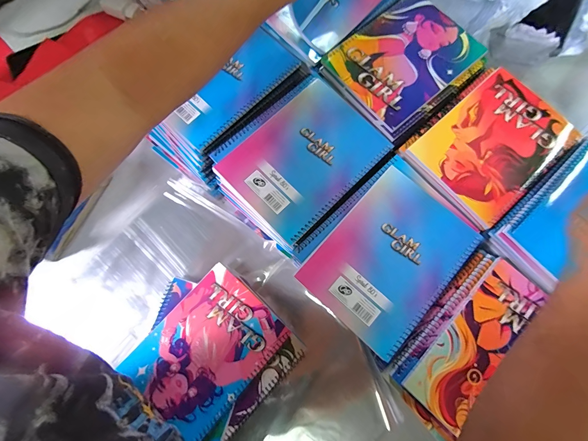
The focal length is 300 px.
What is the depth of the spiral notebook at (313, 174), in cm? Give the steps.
Edges: (349, 103), (244, 212)
Physical size ≈ 20.2 cm
Size in pixels = √((349 − 244)² + (212 − 103)²) = 151 px
Distance = focal length × physical size / size in pixels = 300 × 20.2 / 151 = 40.1 cm
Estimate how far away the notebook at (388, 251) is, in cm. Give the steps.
Edges: (437, 200), (341, 322)
Physical size ≈ 19.1 cm
Size in pixels = √((437 − 341)² + (322 − 200)²) = 155 px
Distance = focal length × physical size / size in pixels = 300 × 19.1 / 155 = 37.0 cm
